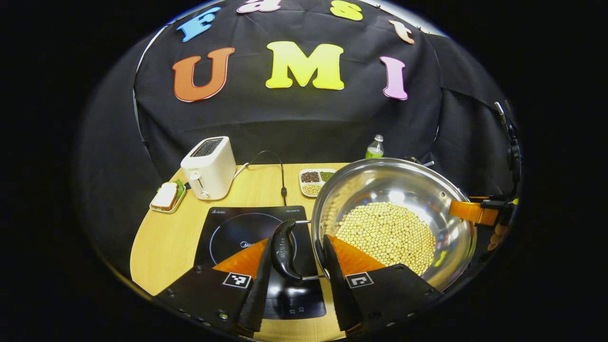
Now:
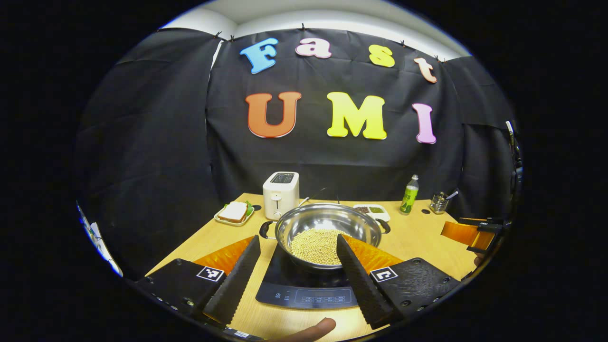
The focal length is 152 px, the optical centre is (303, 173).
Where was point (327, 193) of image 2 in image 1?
[267, 155]
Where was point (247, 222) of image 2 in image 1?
[179, 207]
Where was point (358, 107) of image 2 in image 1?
[307, 55]
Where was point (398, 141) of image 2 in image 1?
[359, 94]
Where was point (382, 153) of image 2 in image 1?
[338, 106]
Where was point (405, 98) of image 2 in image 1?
[371, 50]
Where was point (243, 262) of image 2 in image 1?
on the gripper
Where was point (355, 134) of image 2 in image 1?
[302, 84]
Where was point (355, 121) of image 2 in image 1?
[303, 70]
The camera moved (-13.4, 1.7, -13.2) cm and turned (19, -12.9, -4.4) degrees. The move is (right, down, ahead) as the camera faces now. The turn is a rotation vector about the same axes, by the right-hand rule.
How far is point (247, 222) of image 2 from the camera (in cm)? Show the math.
In image 1: (179, 207)
Lens distortion: too large to triangulate
Estimated depth: about 54.8 cm
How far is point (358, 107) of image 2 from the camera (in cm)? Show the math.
In image 1: (307, 55)
Lens distortion: too large to triangulate
Estimated depth: about 73.6 cm
